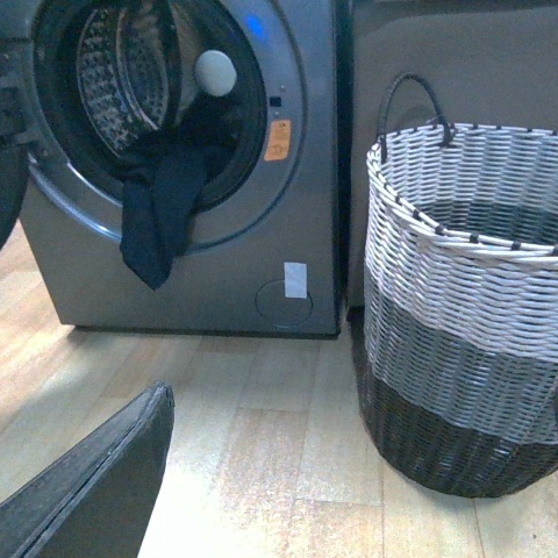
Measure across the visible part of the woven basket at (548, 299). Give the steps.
True size ≈ 51.7 cm
Edge pixels: (517, 490), (530, 129)
Size in the image = √((530 - 517)² + (490 - 129)²) = 361 px
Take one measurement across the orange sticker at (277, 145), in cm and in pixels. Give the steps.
True size ≈ 6.3 cm
Edge pixels: (275, 160), (283, 120)
Size in the image = √((283 - 275)² + (160 - 120)²) = 41 px
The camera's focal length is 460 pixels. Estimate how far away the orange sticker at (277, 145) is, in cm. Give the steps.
Depth = focal length · true size / size in the image = 460 · 6.3 / 41 = 70.7 cm
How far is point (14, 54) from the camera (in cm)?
69.2
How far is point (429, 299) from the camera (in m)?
0.512
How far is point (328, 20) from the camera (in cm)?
64.2
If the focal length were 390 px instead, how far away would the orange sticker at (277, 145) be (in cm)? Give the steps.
Depth = focal length · true size / size in the image = 390 · 6.3 / 41 = 59.9 cm
